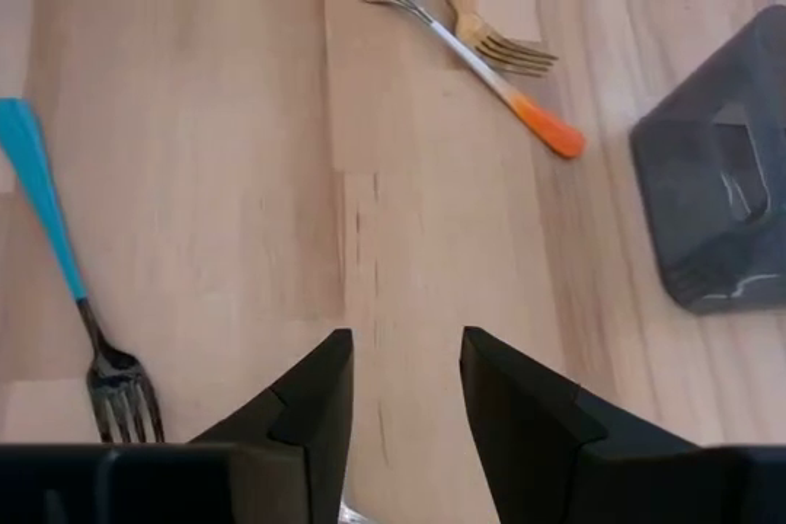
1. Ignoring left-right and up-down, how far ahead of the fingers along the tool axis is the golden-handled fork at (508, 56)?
206 millimetres
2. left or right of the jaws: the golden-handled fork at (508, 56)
right
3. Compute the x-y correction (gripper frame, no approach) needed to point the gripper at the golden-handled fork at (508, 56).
71 millimetres to the right, 74 millimetres up
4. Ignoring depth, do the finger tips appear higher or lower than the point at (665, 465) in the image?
higher
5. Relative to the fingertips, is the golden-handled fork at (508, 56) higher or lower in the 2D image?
higher
